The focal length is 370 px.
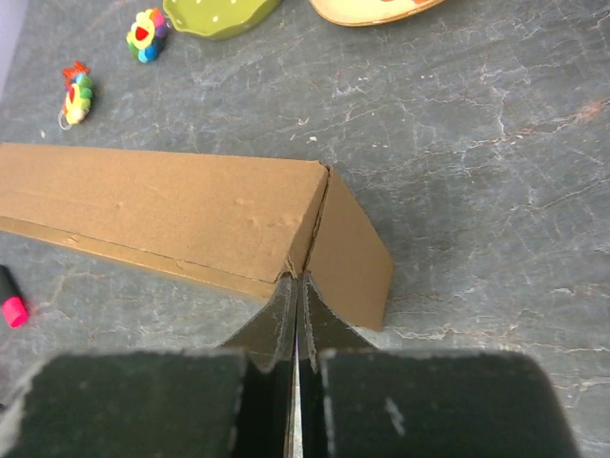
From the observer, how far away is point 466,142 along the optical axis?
316 mm

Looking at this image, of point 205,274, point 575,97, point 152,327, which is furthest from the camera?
point 152,327

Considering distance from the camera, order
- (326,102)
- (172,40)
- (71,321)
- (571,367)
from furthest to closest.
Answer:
1. (172,40)
2. (71,321)
3. (326,102)
4. (571,367)

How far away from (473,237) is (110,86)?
51.2 cm

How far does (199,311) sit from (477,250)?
0.890 ft

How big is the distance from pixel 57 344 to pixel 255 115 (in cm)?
37.0

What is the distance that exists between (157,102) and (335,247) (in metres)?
0.395

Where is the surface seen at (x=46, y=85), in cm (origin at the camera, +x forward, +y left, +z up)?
(58.9, 41.1, 23.1)

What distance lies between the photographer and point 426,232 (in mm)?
313

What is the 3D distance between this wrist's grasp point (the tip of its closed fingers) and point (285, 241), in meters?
0.017

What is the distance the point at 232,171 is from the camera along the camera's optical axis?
0.182 m

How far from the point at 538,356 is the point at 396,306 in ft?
0.344

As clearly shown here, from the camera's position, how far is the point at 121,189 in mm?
199

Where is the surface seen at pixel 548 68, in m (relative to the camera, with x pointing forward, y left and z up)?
(0.302, -0.201, 0.133)

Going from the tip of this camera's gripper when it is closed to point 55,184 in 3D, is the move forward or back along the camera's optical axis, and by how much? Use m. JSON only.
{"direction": "forward", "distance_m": 0.073}

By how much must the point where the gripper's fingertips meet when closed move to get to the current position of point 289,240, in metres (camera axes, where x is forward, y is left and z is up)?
(0.002, 0.004, 0.016)

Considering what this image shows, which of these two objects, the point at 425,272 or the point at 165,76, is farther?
the point at 165,76

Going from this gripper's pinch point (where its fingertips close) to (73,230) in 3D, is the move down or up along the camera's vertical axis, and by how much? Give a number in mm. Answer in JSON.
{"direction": "up", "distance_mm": 20}

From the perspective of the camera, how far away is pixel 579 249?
0.269 metres

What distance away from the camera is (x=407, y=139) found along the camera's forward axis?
0.337m

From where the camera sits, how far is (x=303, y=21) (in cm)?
41.1

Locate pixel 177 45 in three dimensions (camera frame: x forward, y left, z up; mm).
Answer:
(485, 165, 242)

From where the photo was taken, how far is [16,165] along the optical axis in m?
0.251

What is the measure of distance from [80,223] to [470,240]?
0.896ft

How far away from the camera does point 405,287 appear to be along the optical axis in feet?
1.020

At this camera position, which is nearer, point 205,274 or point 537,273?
point 205,274
